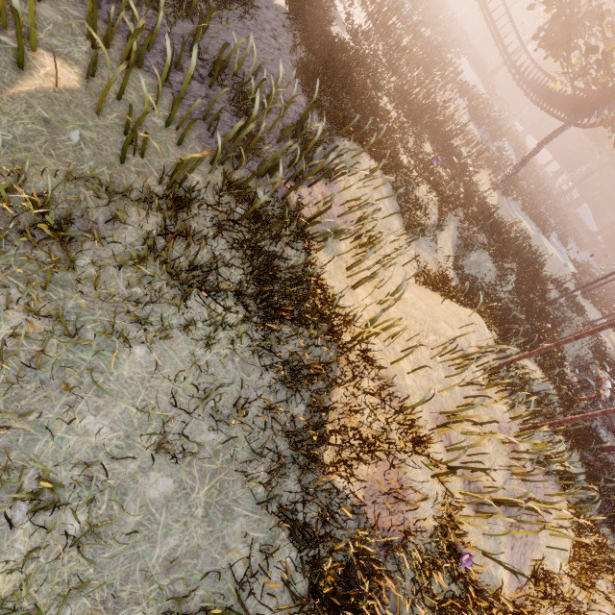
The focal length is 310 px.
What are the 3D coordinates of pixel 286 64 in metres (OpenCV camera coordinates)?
(-0.65, -7.59, 9.62)

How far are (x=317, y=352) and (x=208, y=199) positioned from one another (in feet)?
11.6

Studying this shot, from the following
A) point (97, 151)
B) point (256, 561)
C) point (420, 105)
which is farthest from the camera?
point (420, 105)

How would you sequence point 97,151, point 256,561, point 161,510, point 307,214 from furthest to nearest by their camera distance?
point 307,214
point 97,151
point 256,561
point 161,510

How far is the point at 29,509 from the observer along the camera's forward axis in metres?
2.69

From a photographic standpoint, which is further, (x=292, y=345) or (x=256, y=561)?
(x=292, y=345)

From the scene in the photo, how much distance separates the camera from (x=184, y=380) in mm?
4133

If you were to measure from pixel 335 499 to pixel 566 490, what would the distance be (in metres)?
10.6

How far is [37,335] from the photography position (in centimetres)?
315

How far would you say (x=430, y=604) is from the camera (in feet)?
18.4

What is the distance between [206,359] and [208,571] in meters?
2.46

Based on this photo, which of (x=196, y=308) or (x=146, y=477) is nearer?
(x=146, y=477)

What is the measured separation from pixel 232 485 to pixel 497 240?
65.8 ft

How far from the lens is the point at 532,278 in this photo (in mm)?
18250

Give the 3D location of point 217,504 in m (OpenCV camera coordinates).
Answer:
(-1.16, 2.54, 3.98)

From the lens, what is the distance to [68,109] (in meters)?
4.39

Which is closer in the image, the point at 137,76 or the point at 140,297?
the point at 140,297

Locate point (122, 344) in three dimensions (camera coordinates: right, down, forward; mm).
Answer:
(-2221, 444, 3691)

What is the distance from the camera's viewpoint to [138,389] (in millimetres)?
3750

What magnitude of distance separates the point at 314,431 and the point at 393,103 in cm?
1804

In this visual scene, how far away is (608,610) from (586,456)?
231 inches

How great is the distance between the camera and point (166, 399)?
4000 mm

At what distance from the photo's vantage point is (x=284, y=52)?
986 cm
